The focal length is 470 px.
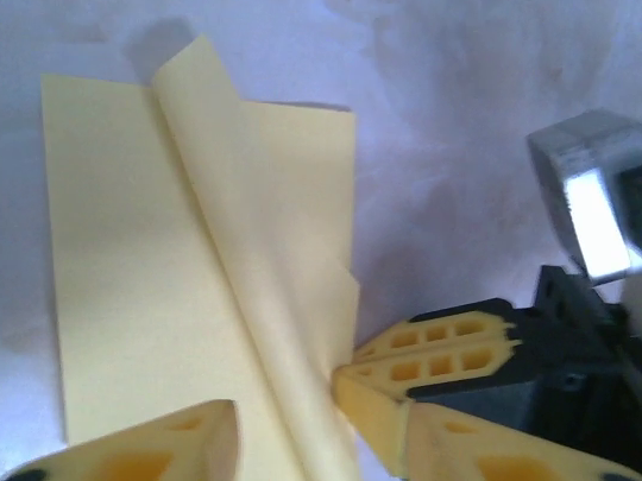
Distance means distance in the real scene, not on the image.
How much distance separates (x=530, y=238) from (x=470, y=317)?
0.11 m

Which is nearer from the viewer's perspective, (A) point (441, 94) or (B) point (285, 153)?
(B) point (285, 153)

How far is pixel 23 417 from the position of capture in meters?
0.11

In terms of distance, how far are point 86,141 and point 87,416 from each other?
72 millimetres

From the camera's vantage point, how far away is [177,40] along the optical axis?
0.421 ft

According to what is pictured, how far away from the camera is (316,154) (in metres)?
0.16

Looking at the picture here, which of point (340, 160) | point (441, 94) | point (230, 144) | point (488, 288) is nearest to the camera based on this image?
point (230, 144)

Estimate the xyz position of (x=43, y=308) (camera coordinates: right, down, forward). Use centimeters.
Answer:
(-6.8, 1.7, 11.3)

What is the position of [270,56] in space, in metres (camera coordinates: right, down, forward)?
(-0.016, -0.057, 0.147)

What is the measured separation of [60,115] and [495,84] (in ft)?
0.61

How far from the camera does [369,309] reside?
0.18 metres

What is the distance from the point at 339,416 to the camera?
6.90 inches

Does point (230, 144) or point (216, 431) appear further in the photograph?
point (230, 144)

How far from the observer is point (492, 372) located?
0.14m

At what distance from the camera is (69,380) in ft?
0.39

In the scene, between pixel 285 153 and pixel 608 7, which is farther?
pixel 608 7

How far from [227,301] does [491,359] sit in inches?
3.30

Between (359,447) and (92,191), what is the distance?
13.9cm

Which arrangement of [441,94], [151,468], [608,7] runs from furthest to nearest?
[608,7] > [441,94] > [151,468]

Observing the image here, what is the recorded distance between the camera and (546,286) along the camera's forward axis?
0.18 meters

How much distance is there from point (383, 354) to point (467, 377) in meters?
0.04

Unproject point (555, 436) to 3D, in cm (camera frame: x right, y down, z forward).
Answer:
(7.1, 5.9, 13.9)

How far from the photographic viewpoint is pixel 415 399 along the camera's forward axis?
0.454 ft
